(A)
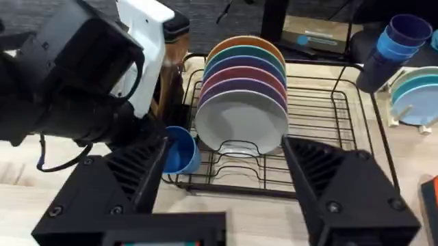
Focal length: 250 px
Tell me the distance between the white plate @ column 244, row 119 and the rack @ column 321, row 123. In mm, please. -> My estimate is 216 mm.
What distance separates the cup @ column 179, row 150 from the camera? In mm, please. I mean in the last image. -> It's about 456 mm away.
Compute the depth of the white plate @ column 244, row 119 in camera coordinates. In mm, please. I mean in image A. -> Approximately 480 mm.
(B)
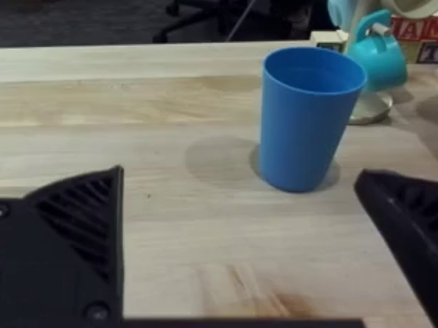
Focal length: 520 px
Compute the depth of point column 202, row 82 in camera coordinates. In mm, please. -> Estimated at 539 mm.
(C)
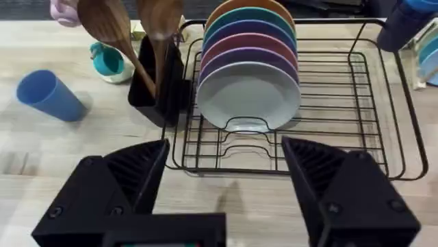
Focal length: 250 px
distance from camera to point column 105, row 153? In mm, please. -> Somewhere near 504 mm.
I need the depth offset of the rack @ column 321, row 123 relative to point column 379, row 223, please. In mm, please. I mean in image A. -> by 478 mm
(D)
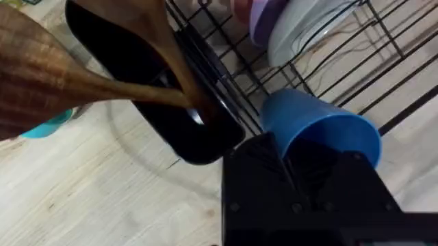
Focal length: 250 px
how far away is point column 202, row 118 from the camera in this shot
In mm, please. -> About 226 mm from the camera.
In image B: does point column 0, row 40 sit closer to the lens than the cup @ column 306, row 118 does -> no
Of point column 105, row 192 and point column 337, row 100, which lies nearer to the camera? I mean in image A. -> Point column 105, row 192 is nearer the lens.
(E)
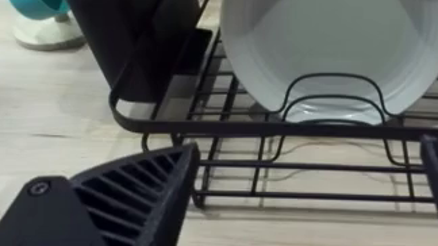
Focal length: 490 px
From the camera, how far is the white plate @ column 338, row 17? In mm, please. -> The camera is 371 mm from the white plate @ column 338, row 17.
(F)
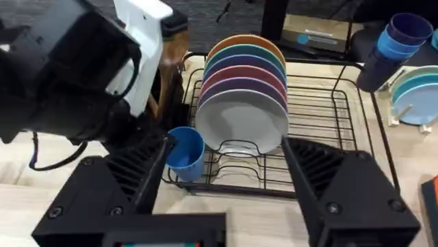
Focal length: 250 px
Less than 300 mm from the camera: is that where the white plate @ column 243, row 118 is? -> no
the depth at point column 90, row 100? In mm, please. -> I'd estimate 244 mm.
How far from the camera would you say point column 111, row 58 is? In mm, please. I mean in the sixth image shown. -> Depth: 236 mm.
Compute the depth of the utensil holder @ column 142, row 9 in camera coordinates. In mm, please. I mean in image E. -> Somewhere near 371 mm.
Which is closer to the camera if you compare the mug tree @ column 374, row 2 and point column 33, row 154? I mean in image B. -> Point column 33, row 154 is closer to the camera.
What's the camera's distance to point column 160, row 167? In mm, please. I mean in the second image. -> Close to 435 mm.
